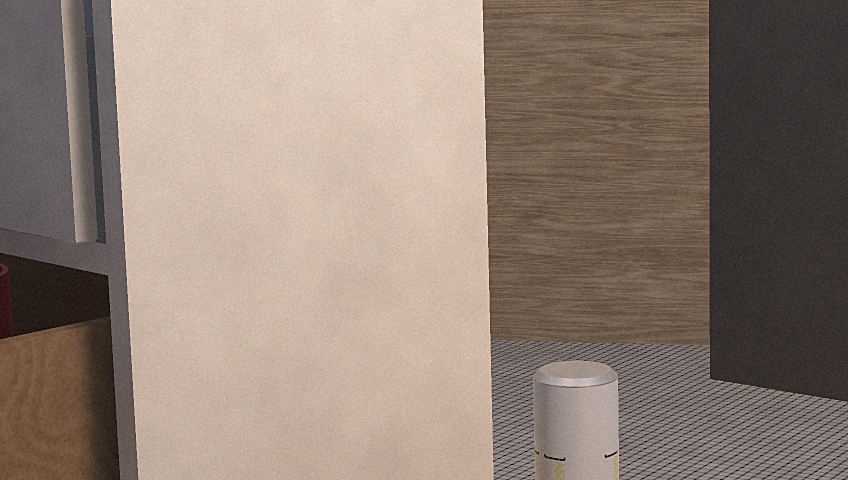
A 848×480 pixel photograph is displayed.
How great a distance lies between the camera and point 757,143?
3.680ft

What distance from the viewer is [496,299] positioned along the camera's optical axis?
453.5 centimetres

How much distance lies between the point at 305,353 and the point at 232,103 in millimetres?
134

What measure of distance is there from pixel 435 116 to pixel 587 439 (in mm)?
286

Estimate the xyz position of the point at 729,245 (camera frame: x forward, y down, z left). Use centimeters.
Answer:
(114.5, 0.3, -17.9)

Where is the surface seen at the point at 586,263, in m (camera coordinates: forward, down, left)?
(4.470, 0.054, -0.373)

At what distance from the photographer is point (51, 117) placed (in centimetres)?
88.6

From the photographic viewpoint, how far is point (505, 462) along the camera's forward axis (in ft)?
11.805

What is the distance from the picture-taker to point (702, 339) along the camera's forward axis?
4441 millimetres

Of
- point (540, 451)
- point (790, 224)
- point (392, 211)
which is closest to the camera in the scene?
point (392, 211)

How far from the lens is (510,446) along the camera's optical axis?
3698 mm

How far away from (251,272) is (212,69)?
3.95 inches

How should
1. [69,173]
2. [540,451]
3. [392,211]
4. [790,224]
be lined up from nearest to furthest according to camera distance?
1. [69,173]
2. [392,211]
3. [790,224]
4. [540,451]

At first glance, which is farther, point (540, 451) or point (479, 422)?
point (540, 451)

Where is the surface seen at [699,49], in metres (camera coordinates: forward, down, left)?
(4.322, -0.422, -0.611)

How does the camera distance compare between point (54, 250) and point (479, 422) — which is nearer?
point (54, 250)

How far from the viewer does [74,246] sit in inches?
35.80

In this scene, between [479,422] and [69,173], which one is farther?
[479,422]

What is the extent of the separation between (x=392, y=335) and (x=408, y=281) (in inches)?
1.15

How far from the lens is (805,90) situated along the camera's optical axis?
1.096m

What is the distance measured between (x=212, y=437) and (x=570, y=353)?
3507mm

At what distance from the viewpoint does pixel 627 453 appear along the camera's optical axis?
3632 millimetres

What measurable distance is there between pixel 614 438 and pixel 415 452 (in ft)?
0.744
